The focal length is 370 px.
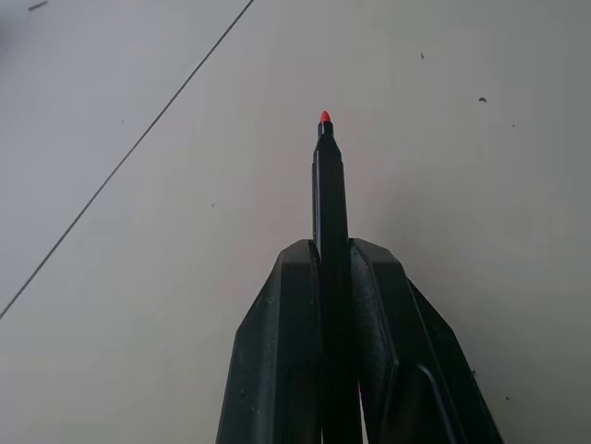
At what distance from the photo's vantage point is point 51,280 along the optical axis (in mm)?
159

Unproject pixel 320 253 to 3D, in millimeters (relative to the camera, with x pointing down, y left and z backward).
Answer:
(7, -6, -85)

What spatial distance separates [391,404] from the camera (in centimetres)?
6.0

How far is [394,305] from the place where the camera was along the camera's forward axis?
0.06m

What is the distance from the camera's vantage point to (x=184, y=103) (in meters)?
0.19

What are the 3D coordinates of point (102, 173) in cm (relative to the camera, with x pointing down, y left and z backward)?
(-2.4, 9.4, -17.7)

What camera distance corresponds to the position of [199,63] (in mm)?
204

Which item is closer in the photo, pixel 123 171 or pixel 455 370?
pixel 455 370

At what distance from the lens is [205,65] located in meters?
0.20

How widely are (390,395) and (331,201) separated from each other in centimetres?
4.9

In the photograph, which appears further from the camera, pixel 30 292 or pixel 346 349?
pixel 30 292

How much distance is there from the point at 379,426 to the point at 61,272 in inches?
6.01

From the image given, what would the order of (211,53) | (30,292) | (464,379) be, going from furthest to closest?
(211,53) > (30,292) > (464,379)

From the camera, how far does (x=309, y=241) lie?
3.62 inches

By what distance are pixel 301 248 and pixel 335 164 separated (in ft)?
0.09

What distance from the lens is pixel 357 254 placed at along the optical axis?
7.9cm

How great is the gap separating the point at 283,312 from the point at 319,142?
0.185ft

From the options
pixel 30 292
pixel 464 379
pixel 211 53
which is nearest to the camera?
pixel 464 379

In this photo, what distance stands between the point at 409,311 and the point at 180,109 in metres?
0.16

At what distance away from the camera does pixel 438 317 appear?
68 mm

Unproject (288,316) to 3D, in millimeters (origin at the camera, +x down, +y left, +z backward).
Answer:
(16, 1, -63)

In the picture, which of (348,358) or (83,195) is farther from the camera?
(83,195)
